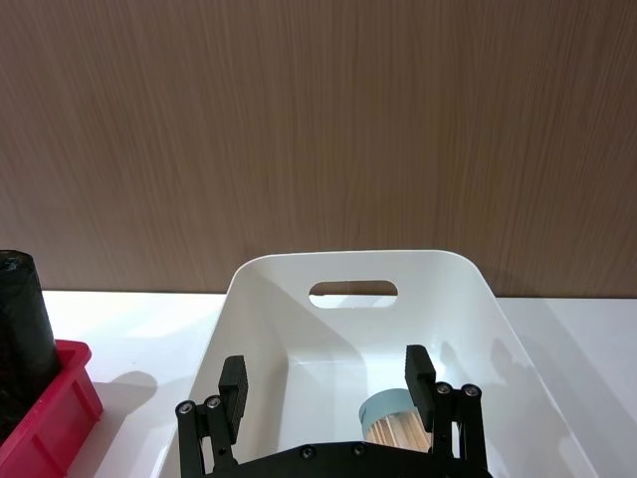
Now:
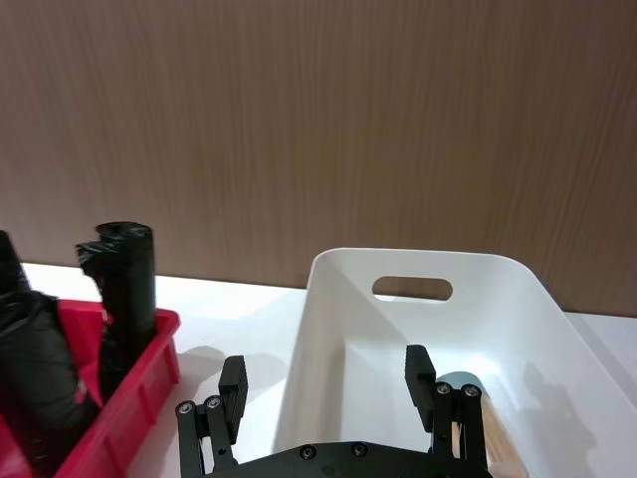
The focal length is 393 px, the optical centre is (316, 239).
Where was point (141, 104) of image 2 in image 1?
[36, 105]
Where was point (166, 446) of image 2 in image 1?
out of view
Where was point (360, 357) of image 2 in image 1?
[304, 370]
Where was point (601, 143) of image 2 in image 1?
[550, 115]
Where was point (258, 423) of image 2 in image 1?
hidden
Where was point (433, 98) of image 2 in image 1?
[359, 76]
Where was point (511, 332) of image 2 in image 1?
[461, 333]
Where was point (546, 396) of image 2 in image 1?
[496, 410]
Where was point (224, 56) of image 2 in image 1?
[118, 44]
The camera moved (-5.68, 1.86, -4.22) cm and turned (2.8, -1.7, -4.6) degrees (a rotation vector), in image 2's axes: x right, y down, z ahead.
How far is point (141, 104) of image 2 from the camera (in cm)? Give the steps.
Match in image 1: (36, 105)
Lens distortion: small
Without the rotation = (36, 105) rotated by (-2.8, 1.7, 4.6) degrees = (68, 108)
Shift in x = 68 − 141 = -73 px
Pixels from centre = 68 − 316 = -248 px
Depth = (focal length × move right − pixels from centre × move ahead) / shift = (393 × (-5.68) − (-248) × (-4.22)) / (-73) = (-2232.24 − 1046.56) / (-73) = -3278.8 / (-73) = 44.9 cm
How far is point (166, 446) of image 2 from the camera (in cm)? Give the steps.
Match in image 1: out of view, so can't triangulate
Estimated depth ≈ 32.2 cm
